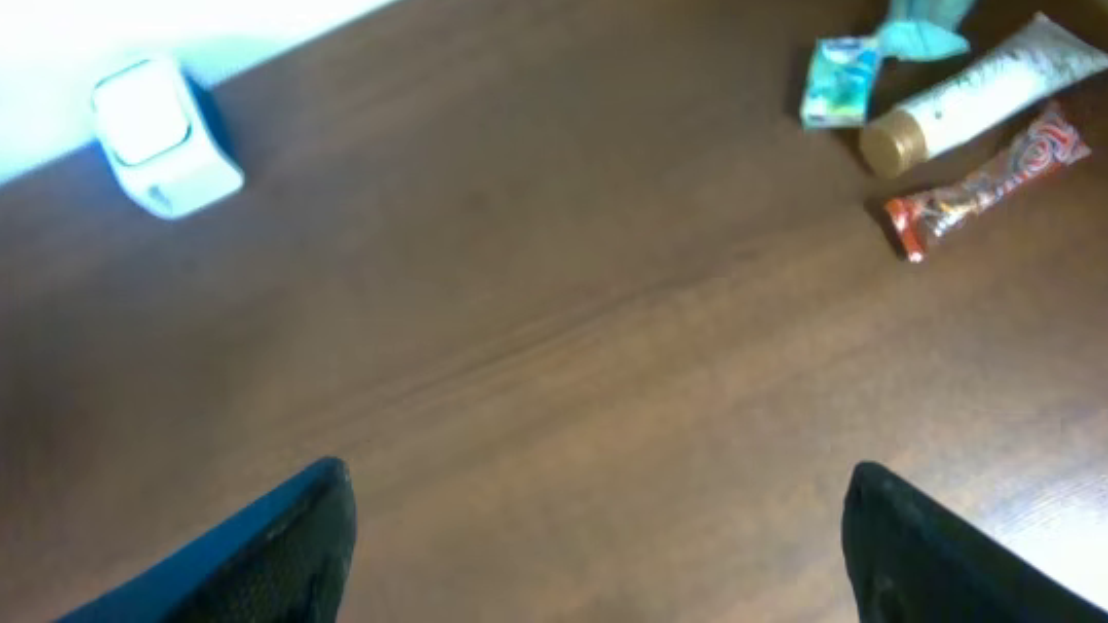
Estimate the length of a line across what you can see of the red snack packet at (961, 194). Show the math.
Physical size ≈ 16.0 cm
Edges: (899, 233), (1072, 126)
Size in pixels = sqrt((1072 - 899)^2 + (233 - 126)^2) = 203 px
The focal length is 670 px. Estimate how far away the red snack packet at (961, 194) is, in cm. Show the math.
Depth = focal length * physical size / size in pixels = 670 * 16.0 / 203 = 52.8 cm
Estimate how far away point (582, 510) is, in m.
0.49
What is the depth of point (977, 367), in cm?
49.1
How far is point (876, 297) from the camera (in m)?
0.52
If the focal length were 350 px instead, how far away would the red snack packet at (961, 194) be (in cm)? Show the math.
Depth = focal length * physical size / size in pixels = 350 * 16.0 / 203 = 27.6 cm
